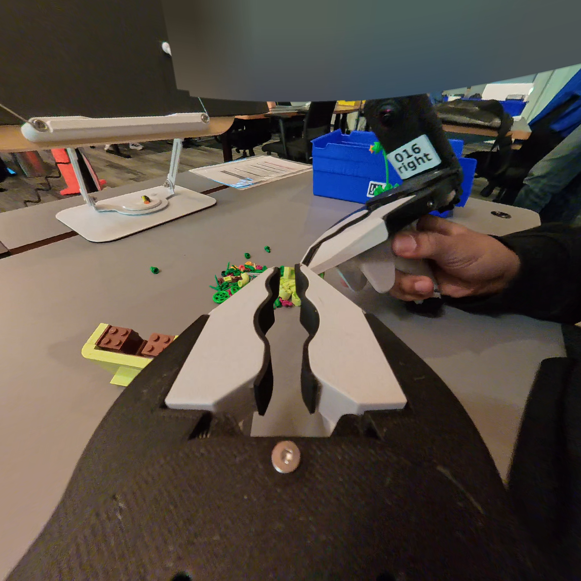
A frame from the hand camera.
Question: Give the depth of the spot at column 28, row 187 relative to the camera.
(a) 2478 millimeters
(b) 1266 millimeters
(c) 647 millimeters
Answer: (a) 2478 millimeters

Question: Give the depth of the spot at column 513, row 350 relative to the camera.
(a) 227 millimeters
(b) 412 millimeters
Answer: (a) 227 millimeters

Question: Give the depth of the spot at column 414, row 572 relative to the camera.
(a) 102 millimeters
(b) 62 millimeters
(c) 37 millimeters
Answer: (c) 37 millimeters

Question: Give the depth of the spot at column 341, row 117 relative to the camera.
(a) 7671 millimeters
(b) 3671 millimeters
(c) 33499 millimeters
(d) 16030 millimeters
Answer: (b) 3671 millimeters

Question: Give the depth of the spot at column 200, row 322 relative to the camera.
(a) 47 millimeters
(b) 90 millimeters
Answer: (b) 90 millimeters

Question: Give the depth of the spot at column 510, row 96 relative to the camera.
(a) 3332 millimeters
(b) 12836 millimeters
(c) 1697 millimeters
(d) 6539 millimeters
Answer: (c) 1697 millimeters

